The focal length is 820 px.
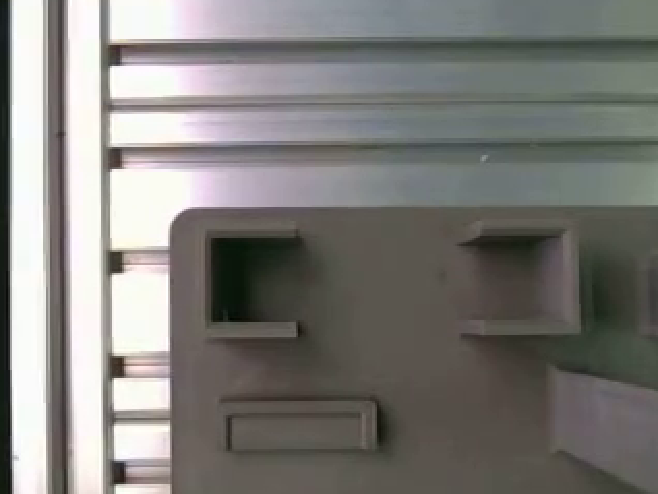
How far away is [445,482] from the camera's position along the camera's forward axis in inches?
11.91

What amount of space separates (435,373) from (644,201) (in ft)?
0.35

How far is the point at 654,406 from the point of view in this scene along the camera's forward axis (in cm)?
21.8

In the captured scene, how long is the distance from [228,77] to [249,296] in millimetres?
86

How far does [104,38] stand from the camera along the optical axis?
31.8 cm

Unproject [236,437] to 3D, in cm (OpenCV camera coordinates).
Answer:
(-3.3, 6.8, 29.1)

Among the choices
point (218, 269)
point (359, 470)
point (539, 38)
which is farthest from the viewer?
point (539, 38)

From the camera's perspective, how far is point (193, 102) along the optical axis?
0.32 m

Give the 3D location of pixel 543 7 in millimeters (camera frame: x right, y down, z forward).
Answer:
(84, -94, 324)

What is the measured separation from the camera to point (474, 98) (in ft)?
1.05

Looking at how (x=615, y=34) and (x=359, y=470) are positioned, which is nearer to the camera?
(x=359, y=470)

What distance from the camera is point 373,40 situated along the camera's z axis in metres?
0.32

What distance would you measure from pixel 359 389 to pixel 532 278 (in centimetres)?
7.7

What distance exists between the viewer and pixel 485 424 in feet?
1.00

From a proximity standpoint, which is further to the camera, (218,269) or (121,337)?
(121,337)

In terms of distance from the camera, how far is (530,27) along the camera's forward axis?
323mm

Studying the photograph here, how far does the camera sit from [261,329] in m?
0.27

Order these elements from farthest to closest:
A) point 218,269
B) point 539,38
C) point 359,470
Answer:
point 539,38 → point 359,470 → point 218,269

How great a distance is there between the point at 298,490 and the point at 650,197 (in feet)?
0.58

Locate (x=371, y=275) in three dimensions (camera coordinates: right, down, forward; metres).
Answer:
(0.016, 0.011, 0.307)

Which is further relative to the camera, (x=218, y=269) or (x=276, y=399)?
(x=276, y=399)

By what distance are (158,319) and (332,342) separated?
0.219 feet
